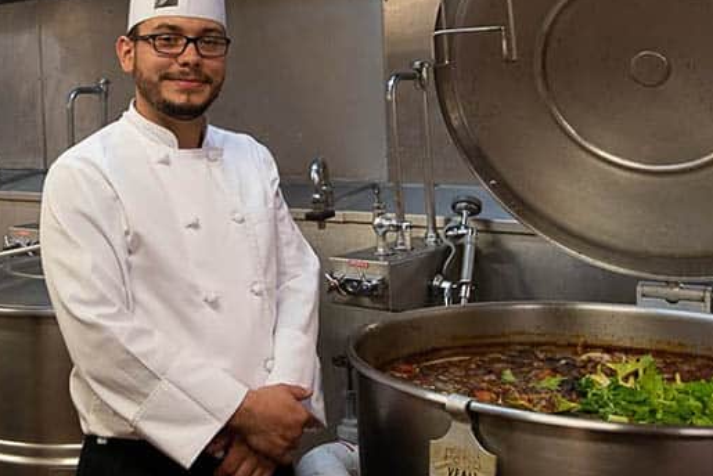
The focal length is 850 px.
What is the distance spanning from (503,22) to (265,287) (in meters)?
0.82

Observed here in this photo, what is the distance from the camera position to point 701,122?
1850mm

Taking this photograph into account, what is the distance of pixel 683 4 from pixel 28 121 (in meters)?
3.20

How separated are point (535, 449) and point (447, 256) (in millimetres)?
1188

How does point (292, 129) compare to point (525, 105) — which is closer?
point (525, 105)

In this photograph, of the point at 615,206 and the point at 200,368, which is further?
the point at 615,206

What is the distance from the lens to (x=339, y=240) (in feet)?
8.77

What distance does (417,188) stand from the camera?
9.10ft

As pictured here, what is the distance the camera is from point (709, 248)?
6.12 ft

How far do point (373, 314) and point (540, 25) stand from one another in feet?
3.41

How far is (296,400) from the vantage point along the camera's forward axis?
5.17 feet

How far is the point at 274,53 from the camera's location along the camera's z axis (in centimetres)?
322

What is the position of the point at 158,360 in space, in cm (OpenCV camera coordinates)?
(-34, 21, 144)

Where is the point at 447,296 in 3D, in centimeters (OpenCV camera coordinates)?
(24, 15, 228)

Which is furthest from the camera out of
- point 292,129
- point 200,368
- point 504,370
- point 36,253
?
point 292,129

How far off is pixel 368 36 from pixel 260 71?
506mm

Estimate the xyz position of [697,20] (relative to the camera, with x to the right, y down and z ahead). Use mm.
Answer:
(698, -451, 1807)

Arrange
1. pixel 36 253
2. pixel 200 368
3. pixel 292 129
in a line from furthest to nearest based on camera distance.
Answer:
pixel 292 129 → pixel 36 253 → pixel 200 368

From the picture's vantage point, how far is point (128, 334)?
1425 millimetres

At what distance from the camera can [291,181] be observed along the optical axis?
320cm

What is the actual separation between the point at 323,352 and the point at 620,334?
1.07 meters

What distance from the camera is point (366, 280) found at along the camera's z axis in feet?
7.19

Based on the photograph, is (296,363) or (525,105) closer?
(296,363)
